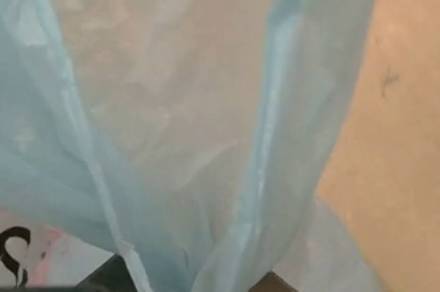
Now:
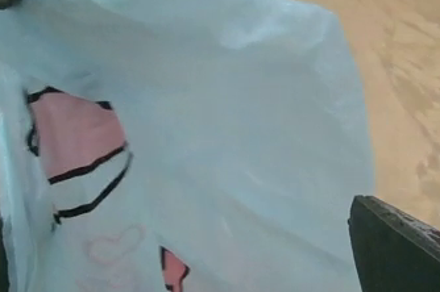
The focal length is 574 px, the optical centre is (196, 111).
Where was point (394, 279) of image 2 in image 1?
on the gripper
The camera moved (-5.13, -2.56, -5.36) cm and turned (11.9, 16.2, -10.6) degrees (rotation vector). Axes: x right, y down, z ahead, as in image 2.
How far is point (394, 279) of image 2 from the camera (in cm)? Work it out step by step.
Match in image 1: it moves with the camera, so can't triangulate
Estimated depth ~ 11.7 cm
